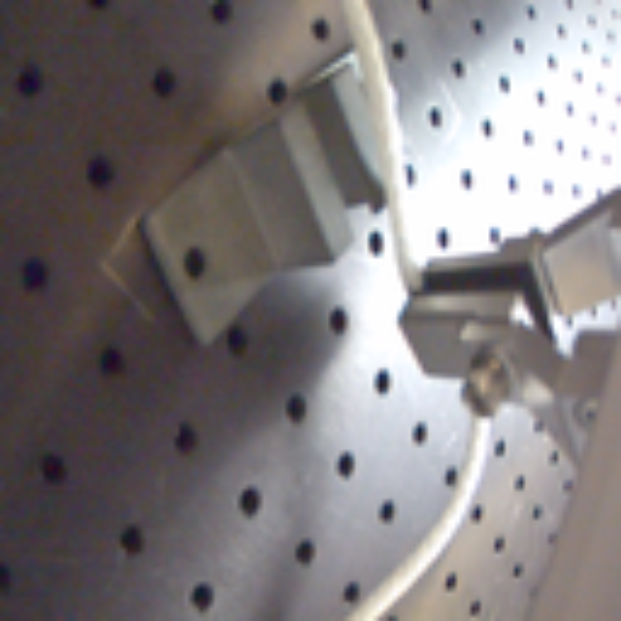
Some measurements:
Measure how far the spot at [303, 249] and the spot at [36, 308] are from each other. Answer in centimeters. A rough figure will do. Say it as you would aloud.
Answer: Seven centimetres.
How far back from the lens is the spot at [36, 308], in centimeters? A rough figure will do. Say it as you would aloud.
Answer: Eleven centimetres.
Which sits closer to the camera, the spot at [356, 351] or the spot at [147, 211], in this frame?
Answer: The spot at [147, 211].
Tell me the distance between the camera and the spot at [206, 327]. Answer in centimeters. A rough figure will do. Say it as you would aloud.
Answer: Thirteen centimetres.
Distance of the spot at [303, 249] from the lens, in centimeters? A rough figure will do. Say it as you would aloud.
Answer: Thirteen centimetres.
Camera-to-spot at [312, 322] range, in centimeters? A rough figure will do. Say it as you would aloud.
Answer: Fifteen centimetres.
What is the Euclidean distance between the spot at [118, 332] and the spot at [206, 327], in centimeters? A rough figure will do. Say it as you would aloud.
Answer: Two centimetres.
